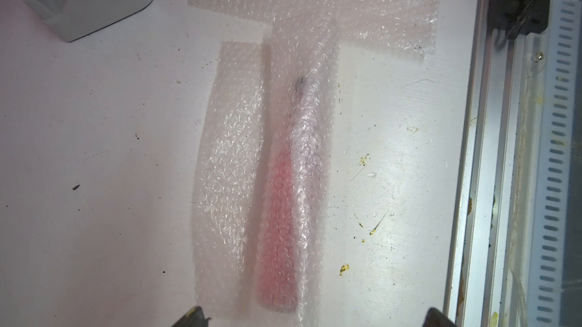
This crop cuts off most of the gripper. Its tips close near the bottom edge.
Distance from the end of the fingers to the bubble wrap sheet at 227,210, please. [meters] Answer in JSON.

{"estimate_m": 0.187}

